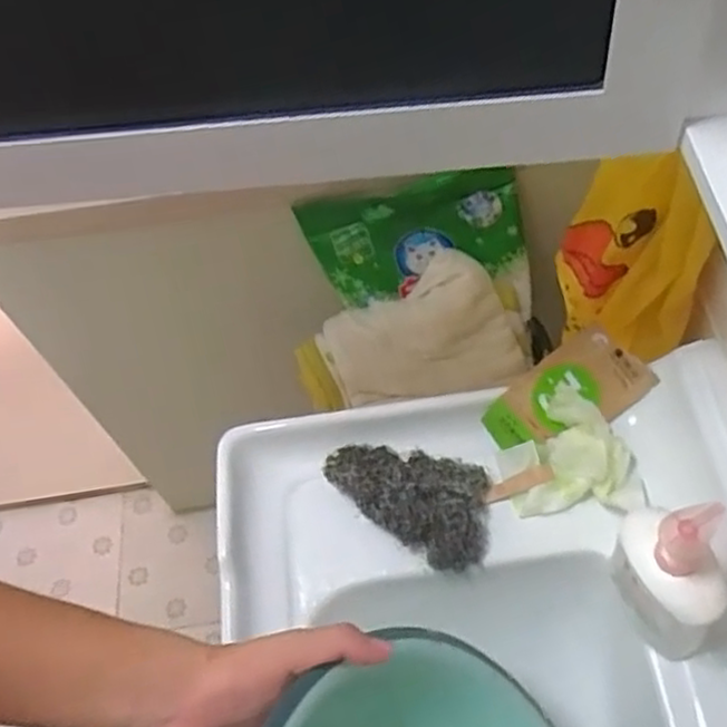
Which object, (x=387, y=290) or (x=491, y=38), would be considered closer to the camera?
(x=491, y=38)

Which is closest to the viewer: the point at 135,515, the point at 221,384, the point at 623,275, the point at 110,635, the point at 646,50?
the point at 646,50

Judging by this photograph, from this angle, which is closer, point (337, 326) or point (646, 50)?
point (646, 50)

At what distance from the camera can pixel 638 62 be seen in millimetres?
423

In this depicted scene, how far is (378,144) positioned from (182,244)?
49.4 cm

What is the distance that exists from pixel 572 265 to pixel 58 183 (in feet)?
1.669

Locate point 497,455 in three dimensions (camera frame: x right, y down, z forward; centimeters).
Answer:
(12.5, 8.5, 72.8)

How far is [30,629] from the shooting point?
17.58 inches

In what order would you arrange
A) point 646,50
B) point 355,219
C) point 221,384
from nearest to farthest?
point 646,50 < point 355,219 < point 221,384

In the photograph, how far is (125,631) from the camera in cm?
46.9

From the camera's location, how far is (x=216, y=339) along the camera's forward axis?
100.3 centimetres

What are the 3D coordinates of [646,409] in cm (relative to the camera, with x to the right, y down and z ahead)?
(26.9, 4.4, 73.8)

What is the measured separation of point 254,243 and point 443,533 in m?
0.426

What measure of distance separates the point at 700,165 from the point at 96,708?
0.465 meters

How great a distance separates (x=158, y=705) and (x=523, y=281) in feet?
2.290

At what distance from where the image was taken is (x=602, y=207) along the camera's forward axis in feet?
2.477

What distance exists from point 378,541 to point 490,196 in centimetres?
45.1

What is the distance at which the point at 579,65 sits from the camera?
18.53 inches

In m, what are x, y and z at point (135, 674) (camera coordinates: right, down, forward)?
(-0.128, 0.175, 0.458)

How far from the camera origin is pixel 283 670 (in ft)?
1.553

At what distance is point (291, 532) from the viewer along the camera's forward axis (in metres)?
0.717

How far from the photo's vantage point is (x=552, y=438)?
709 millimetres

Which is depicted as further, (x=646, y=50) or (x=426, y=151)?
(x=426, y=151)
